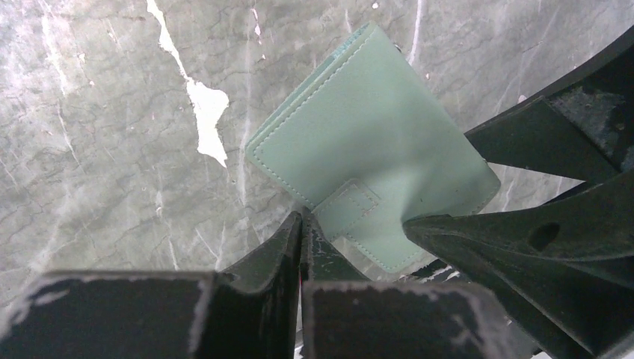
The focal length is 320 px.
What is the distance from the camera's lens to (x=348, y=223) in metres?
0.157

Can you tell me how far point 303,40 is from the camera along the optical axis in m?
0.144

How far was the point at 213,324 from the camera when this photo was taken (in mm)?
34

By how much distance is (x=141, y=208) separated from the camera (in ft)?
0.458

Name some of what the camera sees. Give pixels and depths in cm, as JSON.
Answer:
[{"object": "pale green leatherette card holder", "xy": [365, 142], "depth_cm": 13.8}]

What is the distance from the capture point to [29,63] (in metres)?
0.116

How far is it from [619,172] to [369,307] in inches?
6.43

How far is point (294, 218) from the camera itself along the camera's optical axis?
5.25 inches

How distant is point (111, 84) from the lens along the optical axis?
12.5 centimetres

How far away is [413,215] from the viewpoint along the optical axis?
0.512 feet

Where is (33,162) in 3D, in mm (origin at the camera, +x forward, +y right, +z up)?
(124, -110, 7)

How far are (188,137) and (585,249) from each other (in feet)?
0.450

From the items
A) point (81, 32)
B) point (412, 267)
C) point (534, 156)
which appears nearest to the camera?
point (81, 32)

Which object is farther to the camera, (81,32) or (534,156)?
(534,156)

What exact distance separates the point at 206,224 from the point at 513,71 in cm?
18.6

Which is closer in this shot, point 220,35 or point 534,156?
point 220,35

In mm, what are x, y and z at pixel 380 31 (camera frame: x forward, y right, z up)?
(120, 24, 56)

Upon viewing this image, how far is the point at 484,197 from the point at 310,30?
0.115 metres
